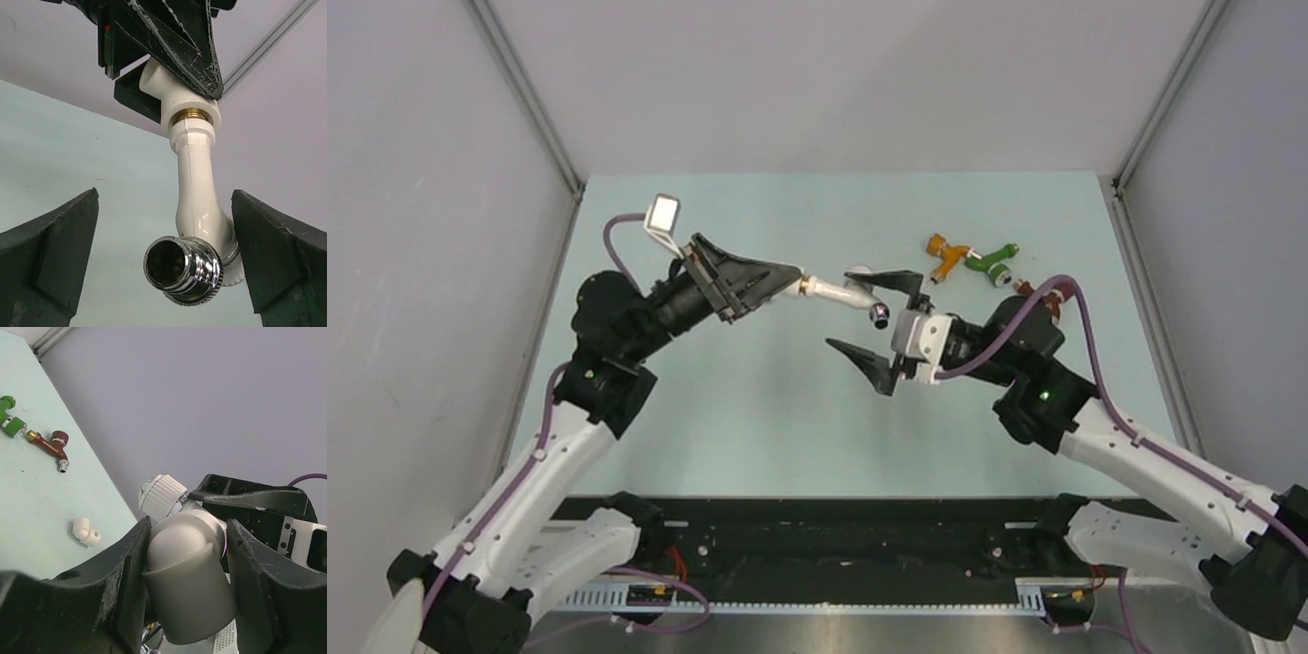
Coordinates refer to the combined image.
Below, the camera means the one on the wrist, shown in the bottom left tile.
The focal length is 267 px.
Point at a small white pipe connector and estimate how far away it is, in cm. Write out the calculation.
Position in the image: (84, 531)
Opposite edges: (75, 520), (95, 545)
Size in pixels = √((95 - 75)² + (545 - 520)²) = 32 px
Real size ≈ 7.2 cm
Depth = focal length · real size / size in pixels = 267 · 7.2 / 32 = 60.1 cm
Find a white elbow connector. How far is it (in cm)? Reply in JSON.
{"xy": [188, 579], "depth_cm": 11.3}
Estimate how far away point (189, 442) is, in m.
0.81
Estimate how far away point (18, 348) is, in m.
0.71
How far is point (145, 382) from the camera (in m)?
0.79
